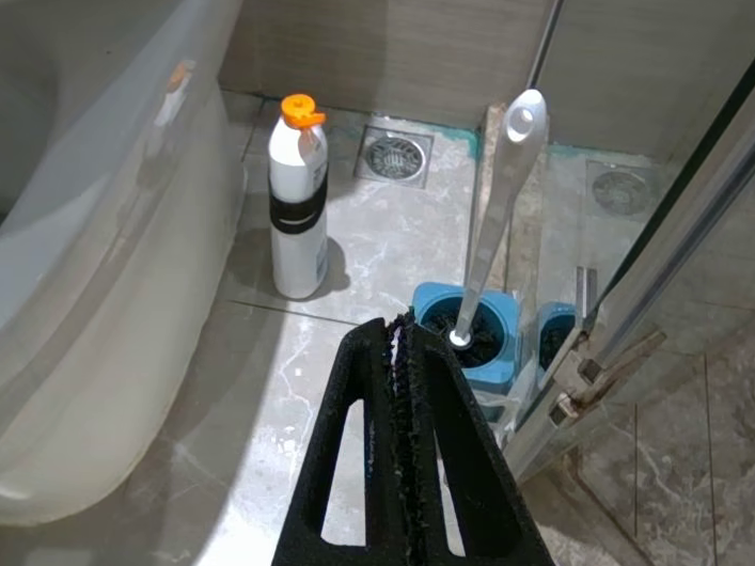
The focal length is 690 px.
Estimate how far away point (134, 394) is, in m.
0.67
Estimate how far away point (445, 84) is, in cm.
91.0
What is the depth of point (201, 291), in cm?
79.0
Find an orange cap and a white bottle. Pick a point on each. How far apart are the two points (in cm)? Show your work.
Orange cap: at (299, 105), depth: about 61.1 cm
White bottle: at (299, 150), depth: about 63.5 cm
Offset across the image: about 3.2 cm
Depth offset = 63.5 - 61.1 = 2.4 cm
Distance = sqrt(offset across the image^2 + depth offset^2) = sqrt(3.2^2 + 2.4^2) = 4.0 cm
